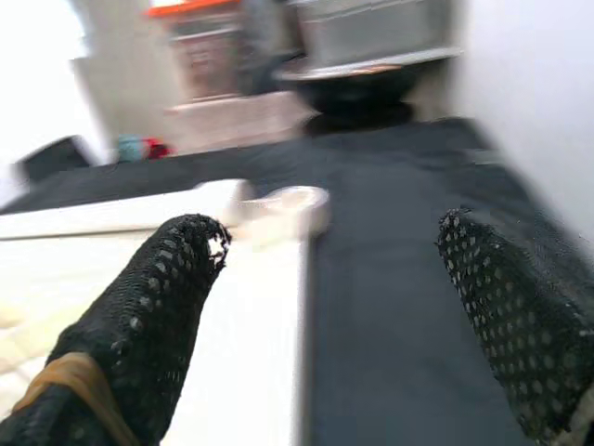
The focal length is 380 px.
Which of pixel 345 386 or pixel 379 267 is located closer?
pixel 345 386

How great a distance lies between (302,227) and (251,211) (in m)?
0.060

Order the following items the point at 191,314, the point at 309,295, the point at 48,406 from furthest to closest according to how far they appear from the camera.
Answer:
the point at 309,295 > the point at 191,314 > the point at 48,406

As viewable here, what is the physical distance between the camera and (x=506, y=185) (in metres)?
0.395

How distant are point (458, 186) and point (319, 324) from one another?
23.9 cm

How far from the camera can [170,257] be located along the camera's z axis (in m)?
0.076

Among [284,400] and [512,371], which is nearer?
[512,371]

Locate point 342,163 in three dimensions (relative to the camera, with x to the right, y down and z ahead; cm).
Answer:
(6.7, -8.0, 53.4)

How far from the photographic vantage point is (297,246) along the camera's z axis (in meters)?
0.363

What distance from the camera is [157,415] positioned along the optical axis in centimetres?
6.5

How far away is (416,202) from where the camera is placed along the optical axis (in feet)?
1.320

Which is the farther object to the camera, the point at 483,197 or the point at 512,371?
the point at 483,197

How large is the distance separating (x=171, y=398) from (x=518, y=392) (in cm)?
6.4

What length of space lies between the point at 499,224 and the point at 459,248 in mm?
11

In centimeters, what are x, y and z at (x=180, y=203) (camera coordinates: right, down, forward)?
(-12.0, -1.8, 39.7)

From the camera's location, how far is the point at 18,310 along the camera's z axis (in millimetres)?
348

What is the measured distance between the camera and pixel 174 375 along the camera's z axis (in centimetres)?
7.0

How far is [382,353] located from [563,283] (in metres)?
0.200

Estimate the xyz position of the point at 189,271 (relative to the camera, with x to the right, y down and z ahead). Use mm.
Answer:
(-23, 11, 81)

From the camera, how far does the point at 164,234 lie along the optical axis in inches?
3.22

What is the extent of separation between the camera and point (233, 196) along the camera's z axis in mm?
406

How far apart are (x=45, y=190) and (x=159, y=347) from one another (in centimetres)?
90.7

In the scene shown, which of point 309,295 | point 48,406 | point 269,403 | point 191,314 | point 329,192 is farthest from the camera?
point 329,192
